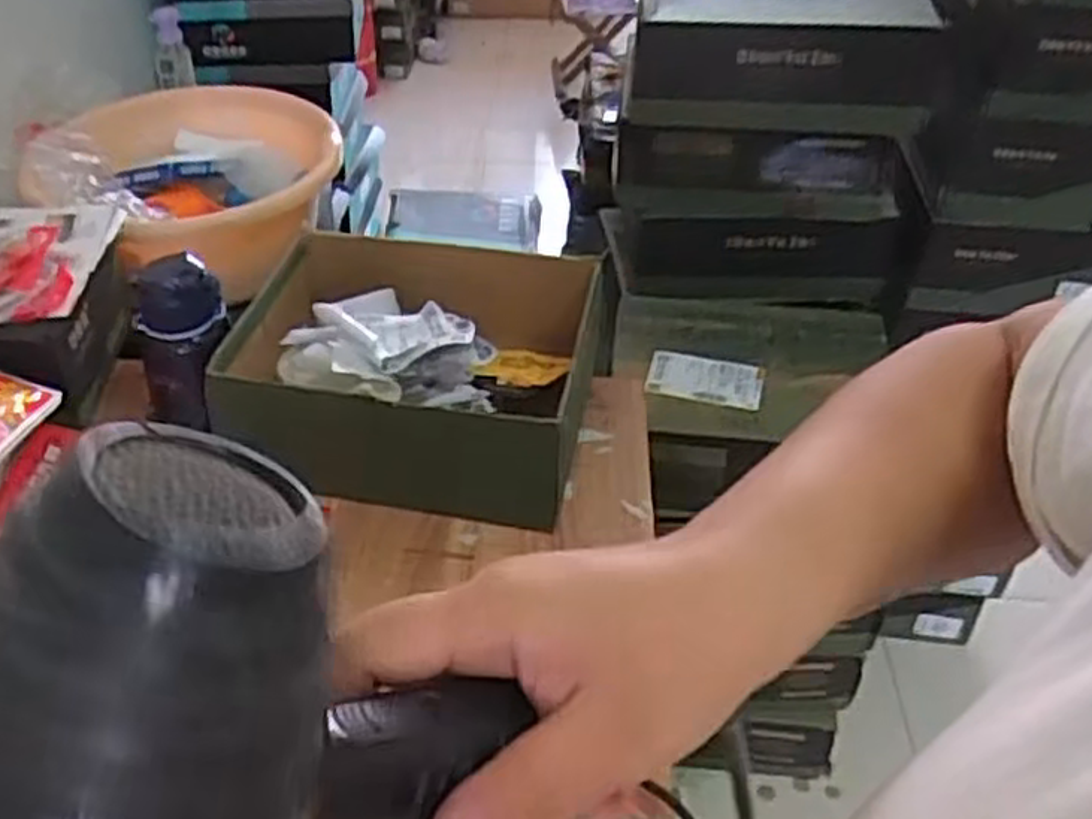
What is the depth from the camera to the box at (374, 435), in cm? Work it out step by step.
Edges: (220, 344), (588, 404)
Actual span parallel to the image plane ≈ 36.4 cm
Apparent span = √((588 - 220)² + (404 - 344)²) = 373 px
Focal length ≈ 1030 px
Depth = focal length × actual span / apparent span = 1030 × 36.4 / 373 = 100.5 cm
